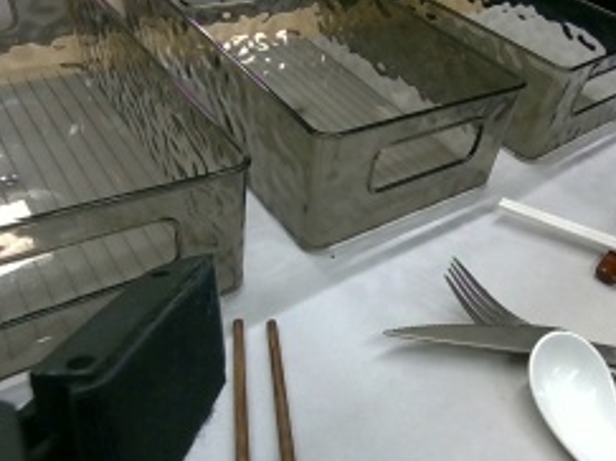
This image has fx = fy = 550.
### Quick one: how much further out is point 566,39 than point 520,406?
24.0 cm.

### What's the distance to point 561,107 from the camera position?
36.9 cm.

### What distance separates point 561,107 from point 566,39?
15.5 cm.

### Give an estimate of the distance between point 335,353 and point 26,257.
13.0 cm.

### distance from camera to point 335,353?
25.8 cm.

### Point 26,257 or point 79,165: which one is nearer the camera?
Point 26,257.

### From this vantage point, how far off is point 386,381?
24.8 cm.

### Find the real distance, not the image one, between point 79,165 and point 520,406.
27.7 cm.

